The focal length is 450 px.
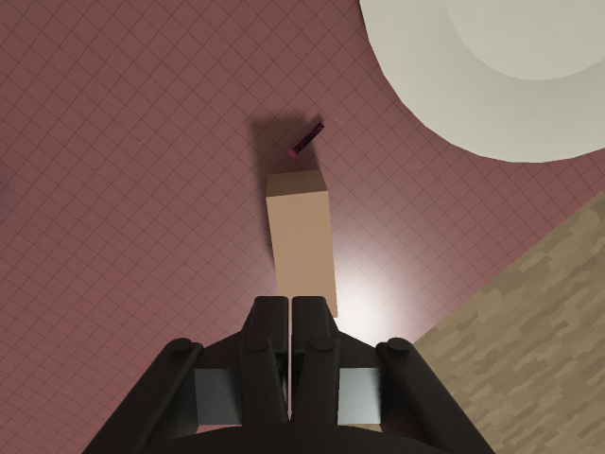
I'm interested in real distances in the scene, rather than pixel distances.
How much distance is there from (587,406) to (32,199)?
6.192ft

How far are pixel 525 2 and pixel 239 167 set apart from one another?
225mm

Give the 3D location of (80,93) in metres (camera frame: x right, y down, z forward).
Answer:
(-0.153, -0.092, 0.312)

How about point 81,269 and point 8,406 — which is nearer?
point 81,269

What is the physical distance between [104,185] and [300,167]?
14.6cm

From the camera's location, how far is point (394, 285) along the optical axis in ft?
1.250

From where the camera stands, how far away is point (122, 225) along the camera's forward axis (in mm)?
349

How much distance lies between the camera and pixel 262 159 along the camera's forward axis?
13.23 inches

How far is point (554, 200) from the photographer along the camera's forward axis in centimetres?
36.0

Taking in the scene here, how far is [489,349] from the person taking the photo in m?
1.503

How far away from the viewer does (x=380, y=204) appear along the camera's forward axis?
0.354 m

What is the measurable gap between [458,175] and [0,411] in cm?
44.8

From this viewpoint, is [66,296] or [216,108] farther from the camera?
[66,296]

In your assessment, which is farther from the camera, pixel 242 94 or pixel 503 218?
pixel 503 218

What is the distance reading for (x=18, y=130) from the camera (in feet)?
1.048

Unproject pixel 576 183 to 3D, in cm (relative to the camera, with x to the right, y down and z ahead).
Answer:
(21.5, -3.5, 35.6)

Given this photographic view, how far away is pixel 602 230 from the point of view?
136.2 centimetres
